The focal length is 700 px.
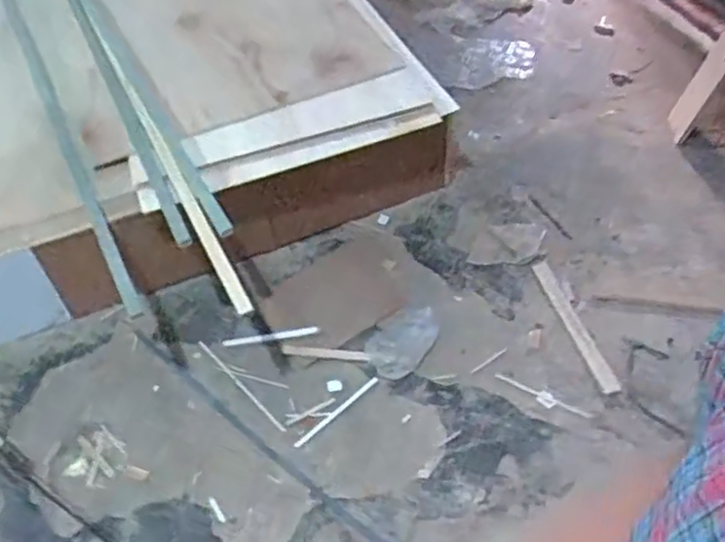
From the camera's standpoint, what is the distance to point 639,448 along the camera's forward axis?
159.4 cm

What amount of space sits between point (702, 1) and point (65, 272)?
219.5cm

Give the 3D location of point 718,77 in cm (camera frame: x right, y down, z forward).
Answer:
(100.9, -55.1, 199.3)

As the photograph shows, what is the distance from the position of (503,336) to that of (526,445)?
293 millimetres

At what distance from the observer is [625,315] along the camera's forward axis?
1824 mm

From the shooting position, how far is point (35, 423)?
171.8 cm

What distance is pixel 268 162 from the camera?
70.47 inches

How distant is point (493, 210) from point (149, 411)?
1112mm

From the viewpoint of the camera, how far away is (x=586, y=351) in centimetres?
177.3

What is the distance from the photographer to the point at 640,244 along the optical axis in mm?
1965

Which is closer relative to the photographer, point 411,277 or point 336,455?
point 336,455

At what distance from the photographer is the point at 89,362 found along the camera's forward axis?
1791 millimetres

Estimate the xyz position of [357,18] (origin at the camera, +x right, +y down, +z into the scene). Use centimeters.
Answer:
(-1.7, -80.8, 219.4)

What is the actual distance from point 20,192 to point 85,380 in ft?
1.855

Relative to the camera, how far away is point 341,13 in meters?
2.173

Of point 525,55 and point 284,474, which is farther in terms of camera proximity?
point 525,55

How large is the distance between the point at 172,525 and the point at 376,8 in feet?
5.545

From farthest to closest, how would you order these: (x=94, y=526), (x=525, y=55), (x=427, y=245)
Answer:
1. (x=525, y=55)
2. (x=427, y=245)
3. (x=94, y=526)

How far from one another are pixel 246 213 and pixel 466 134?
30.71 inches

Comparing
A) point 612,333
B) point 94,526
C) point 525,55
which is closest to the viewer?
point 94,526

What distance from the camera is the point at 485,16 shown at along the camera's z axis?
2.586 meters

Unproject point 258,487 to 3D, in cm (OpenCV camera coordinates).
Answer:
(-23.9, 49.7, 162.3)

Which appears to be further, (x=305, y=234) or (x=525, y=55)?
(x=525, y=55)
